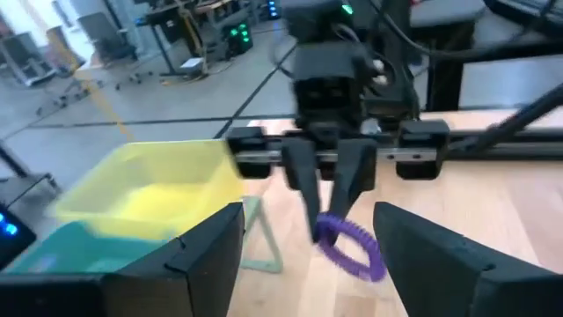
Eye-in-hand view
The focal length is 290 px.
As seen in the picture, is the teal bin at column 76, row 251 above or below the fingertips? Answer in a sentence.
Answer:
The teal bin at column 76, row 251 appears below the fingertips in the picture.
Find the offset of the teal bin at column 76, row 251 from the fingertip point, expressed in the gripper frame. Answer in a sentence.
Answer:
You'd move 8.9 inches to the left, 5.2 inches down and 5.7 inches forward.
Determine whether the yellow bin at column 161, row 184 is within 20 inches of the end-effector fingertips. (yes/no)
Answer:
yes
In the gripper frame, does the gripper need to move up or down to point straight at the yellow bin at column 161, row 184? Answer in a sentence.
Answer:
To aim directly at the yellow bin at column 161, row 184, the end effector must shift, in its own frame, down.
